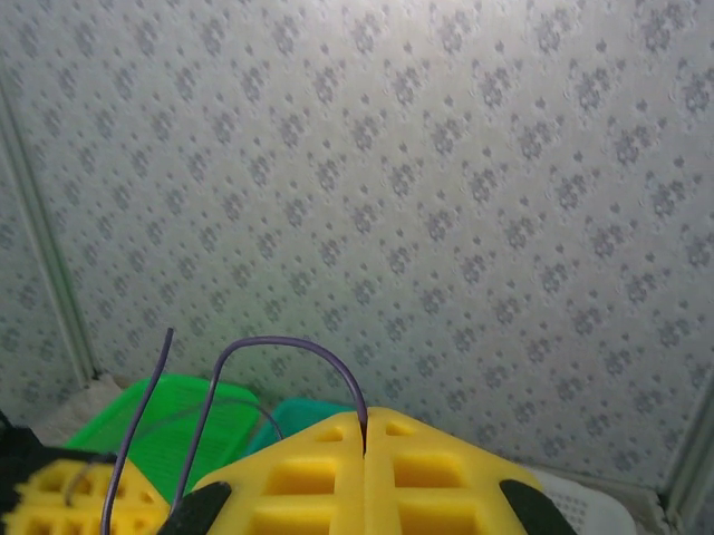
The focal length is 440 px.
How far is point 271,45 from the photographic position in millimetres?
615

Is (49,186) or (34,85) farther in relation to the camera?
(49,186)

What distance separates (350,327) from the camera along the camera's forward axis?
2.542ft

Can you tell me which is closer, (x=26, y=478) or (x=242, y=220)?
(x=26, y=478)

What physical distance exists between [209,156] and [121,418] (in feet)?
1.59

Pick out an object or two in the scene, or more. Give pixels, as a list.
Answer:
- thin purple cable [279,340]

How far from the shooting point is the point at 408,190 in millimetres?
646

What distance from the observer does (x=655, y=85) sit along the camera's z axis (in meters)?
0.51

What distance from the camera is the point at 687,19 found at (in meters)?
0.48

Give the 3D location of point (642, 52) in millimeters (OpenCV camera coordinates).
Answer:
(330, -251, 502)

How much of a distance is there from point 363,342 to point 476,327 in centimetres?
20.2

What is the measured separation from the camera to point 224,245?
77.9 centimetres

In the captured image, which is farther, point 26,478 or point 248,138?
point 248,138

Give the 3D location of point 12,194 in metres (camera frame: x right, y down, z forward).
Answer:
(-0.651, -0.139, 0.811)

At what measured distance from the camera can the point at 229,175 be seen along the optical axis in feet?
2.36

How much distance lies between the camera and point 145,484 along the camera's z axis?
0.21 m

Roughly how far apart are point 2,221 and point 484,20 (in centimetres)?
88.7

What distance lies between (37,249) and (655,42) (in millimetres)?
1074
